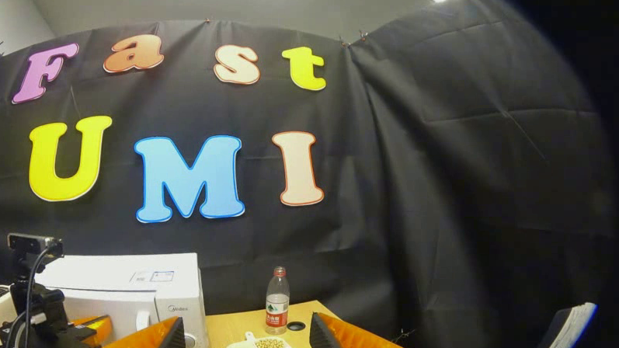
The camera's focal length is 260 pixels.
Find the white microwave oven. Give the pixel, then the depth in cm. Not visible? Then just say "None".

(136, 296), 28 centimeters

